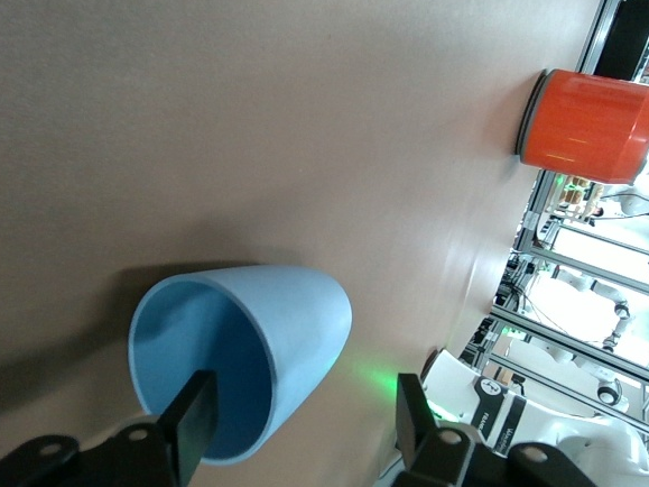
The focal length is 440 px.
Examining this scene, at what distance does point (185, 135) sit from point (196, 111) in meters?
0.011

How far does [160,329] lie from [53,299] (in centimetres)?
4.6

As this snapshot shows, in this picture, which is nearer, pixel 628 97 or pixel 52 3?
pixel 52 3

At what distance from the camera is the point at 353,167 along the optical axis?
314 millimetres

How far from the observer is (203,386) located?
144 mm

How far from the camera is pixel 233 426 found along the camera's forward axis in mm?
180

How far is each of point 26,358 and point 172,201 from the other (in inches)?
3.12

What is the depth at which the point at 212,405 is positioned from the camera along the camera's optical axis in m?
0.154

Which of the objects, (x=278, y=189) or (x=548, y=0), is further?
(x=548, y=0)

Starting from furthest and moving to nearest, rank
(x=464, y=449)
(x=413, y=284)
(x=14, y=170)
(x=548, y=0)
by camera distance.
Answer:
1. (x=548, y=0)
2. (x=413, y=284)
3. (x=14, y=170)
4. (x=464, y=449)

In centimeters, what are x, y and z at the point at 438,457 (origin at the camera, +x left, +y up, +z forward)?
(-2.8, -5.2, 10.5)

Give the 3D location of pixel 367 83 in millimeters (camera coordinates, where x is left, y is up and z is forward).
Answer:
(-29, 107, 290)

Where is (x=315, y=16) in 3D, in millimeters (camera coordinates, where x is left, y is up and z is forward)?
(5, 118, 224)

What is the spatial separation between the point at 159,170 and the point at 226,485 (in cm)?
25.1

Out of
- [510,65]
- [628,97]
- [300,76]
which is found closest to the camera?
[300,76]

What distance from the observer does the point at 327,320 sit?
20.4 cm

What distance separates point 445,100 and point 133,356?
0.365m

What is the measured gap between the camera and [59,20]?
131 mm

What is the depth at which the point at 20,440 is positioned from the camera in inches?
6.59

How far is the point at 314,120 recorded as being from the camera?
0.836 ft

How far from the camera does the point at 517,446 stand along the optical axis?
108 millimetres

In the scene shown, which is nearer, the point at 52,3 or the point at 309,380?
the point at 52,3

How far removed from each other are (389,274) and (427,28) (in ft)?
0.779
